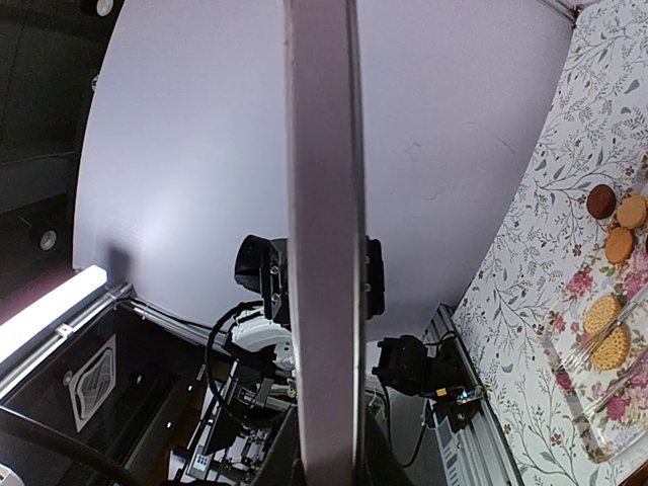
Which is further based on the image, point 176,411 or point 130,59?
point 176,411

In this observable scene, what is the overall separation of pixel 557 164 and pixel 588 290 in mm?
241

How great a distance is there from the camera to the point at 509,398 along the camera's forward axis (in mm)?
392

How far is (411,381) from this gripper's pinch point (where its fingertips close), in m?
0.460

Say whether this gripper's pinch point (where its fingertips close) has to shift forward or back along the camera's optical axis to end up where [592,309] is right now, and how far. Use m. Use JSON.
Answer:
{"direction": "forward", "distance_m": 0.201}

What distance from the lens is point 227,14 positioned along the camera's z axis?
1.896ft

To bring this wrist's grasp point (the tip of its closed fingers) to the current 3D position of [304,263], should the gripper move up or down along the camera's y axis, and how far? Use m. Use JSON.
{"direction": "up", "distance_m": 0.049}

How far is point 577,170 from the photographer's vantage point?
16.13 inches

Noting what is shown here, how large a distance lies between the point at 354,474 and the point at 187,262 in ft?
2.512

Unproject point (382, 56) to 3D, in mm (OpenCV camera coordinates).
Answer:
(109, -354, 591)

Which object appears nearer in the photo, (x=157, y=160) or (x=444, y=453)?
(x=444, y=453)

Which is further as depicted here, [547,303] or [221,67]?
[221,67]

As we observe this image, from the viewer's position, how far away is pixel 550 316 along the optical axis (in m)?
0.379

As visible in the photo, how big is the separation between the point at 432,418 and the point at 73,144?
2861mm

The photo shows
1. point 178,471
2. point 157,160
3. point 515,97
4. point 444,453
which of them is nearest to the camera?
point 444,453

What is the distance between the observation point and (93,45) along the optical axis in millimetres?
1857

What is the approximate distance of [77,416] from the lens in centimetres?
287.0

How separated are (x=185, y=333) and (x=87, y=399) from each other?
363.8 cm

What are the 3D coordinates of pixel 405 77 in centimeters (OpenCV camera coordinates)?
(15.4, -31.4, 60.1)

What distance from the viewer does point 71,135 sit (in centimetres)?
205.3

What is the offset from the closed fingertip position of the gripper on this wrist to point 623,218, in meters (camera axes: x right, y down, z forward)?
(0.327, -0.077, 0.188)

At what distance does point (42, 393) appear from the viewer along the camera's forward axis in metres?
2.448

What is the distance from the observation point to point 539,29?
0.536 m

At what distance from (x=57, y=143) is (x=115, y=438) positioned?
14.755 ft

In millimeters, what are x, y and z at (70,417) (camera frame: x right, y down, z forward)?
(-2961, 2051, 2881)

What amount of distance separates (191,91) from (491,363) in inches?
29.52

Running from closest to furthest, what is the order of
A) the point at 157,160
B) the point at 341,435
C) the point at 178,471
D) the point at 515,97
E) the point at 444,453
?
the point at 341,435 → the point at 444,453 → the point at 515,97 → the point at 157,160 → the point at 178,471
